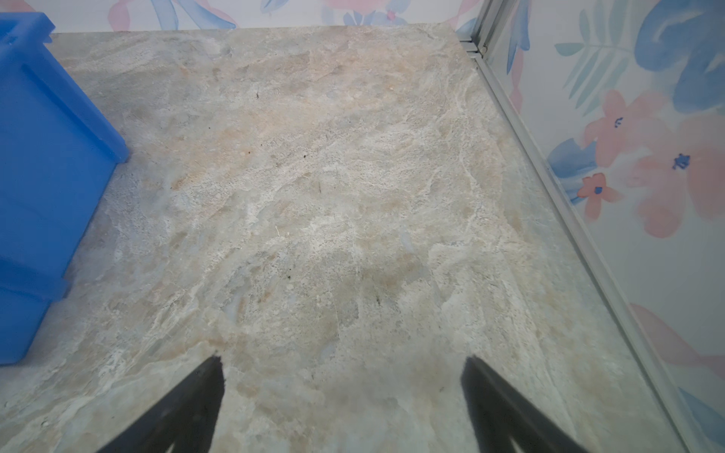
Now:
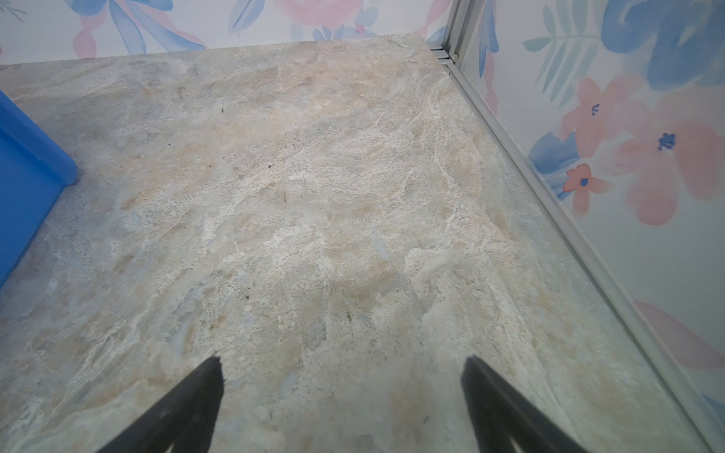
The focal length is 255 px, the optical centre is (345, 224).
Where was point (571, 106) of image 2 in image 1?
[595, 116]
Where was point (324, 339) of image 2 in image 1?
[356, 317]
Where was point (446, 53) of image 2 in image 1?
[475, 46]
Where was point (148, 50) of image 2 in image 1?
[181, 26]
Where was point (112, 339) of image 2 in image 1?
[175, 305]
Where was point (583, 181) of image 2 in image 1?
[598, 189]
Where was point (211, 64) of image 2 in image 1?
[244, 46]
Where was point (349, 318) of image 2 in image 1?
[378, 302]
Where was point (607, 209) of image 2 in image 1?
[616, 218]
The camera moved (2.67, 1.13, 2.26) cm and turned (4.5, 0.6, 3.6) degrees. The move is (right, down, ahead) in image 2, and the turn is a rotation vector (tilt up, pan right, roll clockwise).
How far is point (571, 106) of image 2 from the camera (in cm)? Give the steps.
Same point in image 1: (595, 116)
Lens distortion: small
With the camera's turn undone = (595, 116) rotated by (-4.5, -0.6, -3.6) degrees = (576, 125)
Parallax in y = 125 − 106 = 19 px
Pixels from centre = 125 − 224 = -99 px
Depth = (focal length × move down − pixels from centre × move ahead) / parallax = (255 × 1.13 − (-99) × 2.26) / 19 = (288.15 − (-223.74)) / 19 = 511.89 / 19 = 26.9 cm
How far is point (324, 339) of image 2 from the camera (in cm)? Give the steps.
Same point in image 1: (356, 317)
Lens distortion: small, but non-square pixels can throw off triangulation
Depth ≈ 17.8 cm
